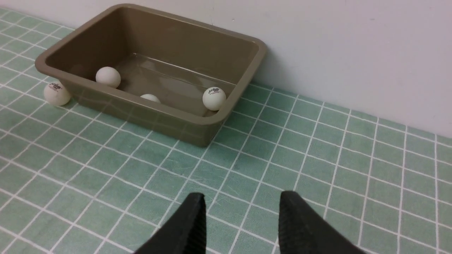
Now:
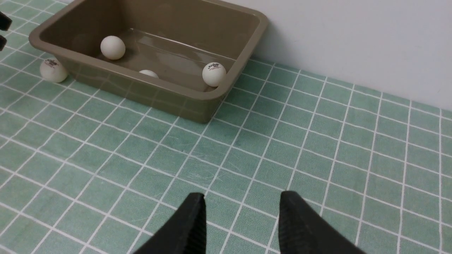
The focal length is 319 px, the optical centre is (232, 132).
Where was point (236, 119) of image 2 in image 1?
[235, 142]
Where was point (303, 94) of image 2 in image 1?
[301, 118]
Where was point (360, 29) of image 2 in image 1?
[356, 57]
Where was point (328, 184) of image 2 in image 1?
[326, 209]
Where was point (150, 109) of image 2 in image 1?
[151, 132]
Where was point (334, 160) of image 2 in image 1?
[332, 185]
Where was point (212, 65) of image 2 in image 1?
[212, 90]
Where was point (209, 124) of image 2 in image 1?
[208, 148]
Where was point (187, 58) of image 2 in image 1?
[188, 83]
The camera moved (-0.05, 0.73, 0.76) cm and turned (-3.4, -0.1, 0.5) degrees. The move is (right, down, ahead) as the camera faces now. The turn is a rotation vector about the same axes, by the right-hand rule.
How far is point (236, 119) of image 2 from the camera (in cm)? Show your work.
In image 1: (235, 142)
Lens distortion: small
With the camera's turn undone = (235, 142) rotated by (3.4, 0.1, -0.5) degrees = (236, 123)
Disparity in y = 123 − 119 = 4 px, too small to triangulate
Depth by eye ≈ 49.9 cm
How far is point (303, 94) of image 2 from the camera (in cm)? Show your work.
In image 1: (301, 118)
Lens distortion: small
With the camera's turn undone = (301, 118) rotated by (3.4, 0.1, -0.5) degrees = (302, 98)
Disparity in y = 98 − 94 = 4 px, too small to triangulate
Depth by eye ≈ 54.4 cm
